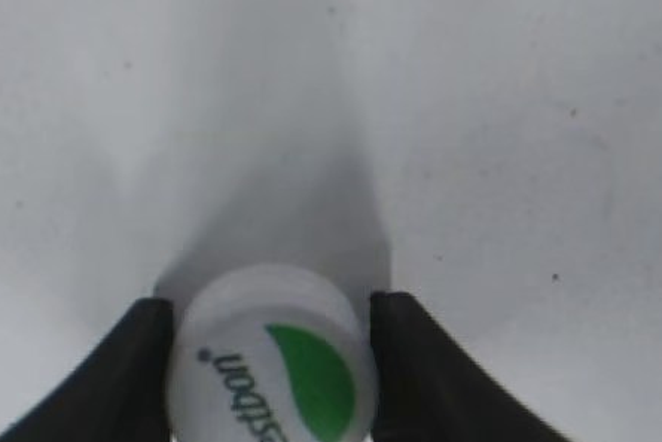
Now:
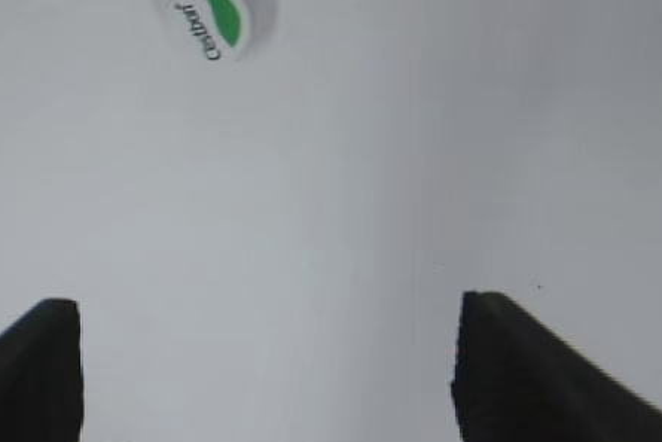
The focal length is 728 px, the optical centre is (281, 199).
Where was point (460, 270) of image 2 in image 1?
out of view
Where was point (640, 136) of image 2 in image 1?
out of view
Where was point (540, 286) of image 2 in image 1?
out of view
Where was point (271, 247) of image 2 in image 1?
out of view
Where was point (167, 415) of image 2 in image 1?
out of view
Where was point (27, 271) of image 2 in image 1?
out of view
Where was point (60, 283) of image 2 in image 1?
out of view
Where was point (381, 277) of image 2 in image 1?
out of view
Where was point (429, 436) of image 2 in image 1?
out of view
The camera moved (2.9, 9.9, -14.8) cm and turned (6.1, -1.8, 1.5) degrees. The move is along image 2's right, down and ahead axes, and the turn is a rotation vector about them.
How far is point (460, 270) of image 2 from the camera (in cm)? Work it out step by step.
In image 1: out of view, so can't triangulate
Depth by eye: about 28.9 cm
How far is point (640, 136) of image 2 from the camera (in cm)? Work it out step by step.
In image 1: out of view, so can't triangulate
Depth by eye: about 27.6 cm
